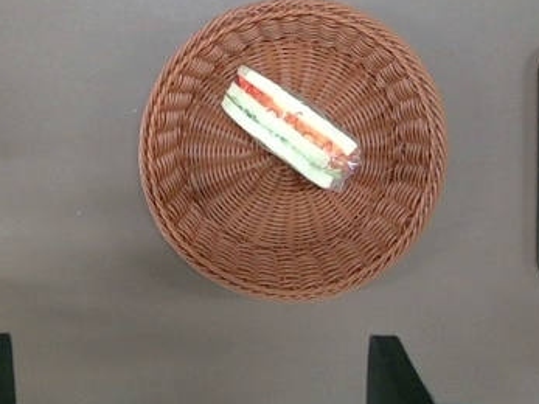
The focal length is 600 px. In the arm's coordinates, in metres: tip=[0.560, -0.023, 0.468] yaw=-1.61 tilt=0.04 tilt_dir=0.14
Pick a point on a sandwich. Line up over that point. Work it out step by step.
Sandwich: at (291, 131)
Going straight down, the gripper lands at: (228, 145)
Offset right in the image ≈ 0.056 m
Offset up in the image ≈ 0.023 m
Image right, in the arm's axes = (cos(yaw), sin(yaw)) = (cos(-1.61), sin(-1.61)) = (-0.039, -0.999)
Image up, in the arm's axes = (-sin(yaw), cos(yaw)) = (0.999, -0.039)
Move = offset right × image right + offset up × image up = 0.056 × (-0.039, -0.999) + 0.023 × (0.999, -0.039) = (0.021, -0.057) m
Target = tip + move = (0.560, -0.023) + (0.021, -0.057) = (0.581, -0.080) m
Length of the move = √(0.021² + (-0.057)²) = 0.061 m
Lined up to begin with (within 0.02 m)? 0.061 ≥ 0.02, so no
